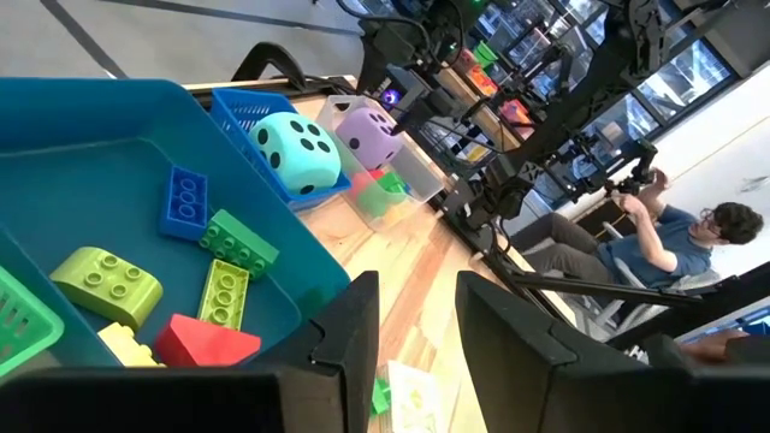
Q1. How much should the end effector move right or left, up or down, and forward or back to get to the small green basket seen at (x=30, y=324) in centimeters? A rough figure will do.
A1. 19 to the left, 6 down, 7 forward

Q2. The blue basket seen at (x=258, y=106): nearer than 29 centimeters to the end effector's fingertips? Write 1 for yes and 0 for no.
A2. 0

Q3. Could you estimate how far the blue tray seen at (x=100, y=132) is from the fingertips of the gripper in centimeters? A rough figure will do. Digits only.
A3. 35

Q4. my fingertips and the green brick seen at (x=236, y=245), less than 66 centimeters apart? Write 1 for yes and 0 for no.
A4. 1

